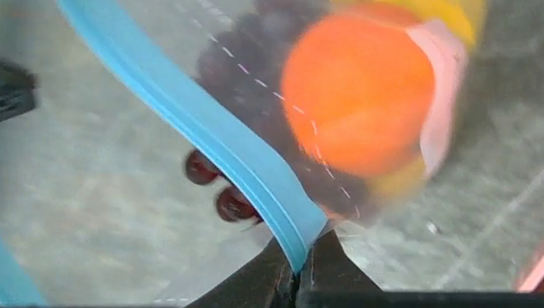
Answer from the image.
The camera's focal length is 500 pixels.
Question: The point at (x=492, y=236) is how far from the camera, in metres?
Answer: 0.314

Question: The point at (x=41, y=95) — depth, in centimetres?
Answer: 48.8

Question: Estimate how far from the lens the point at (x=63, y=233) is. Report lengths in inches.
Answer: 19.2

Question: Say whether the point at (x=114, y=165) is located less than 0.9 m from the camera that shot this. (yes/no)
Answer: yes

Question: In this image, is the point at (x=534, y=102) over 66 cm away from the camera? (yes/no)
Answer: no

